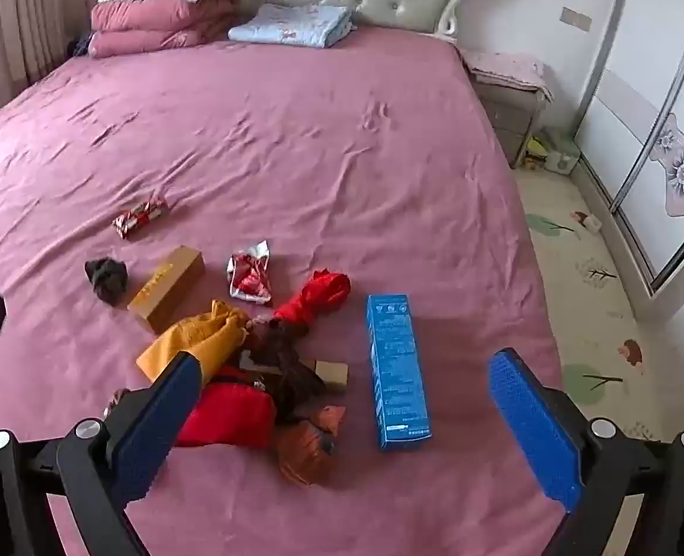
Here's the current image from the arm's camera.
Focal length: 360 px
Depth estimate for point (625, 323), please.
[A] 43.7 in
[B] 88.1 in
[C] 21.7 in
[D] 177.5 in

[A] 43.7 in

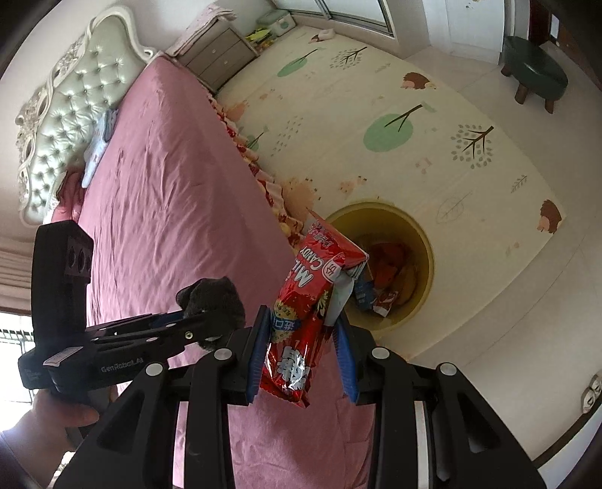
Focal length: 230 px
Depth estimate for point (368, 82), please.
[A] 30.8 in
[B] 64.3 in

[A] 30.8 in

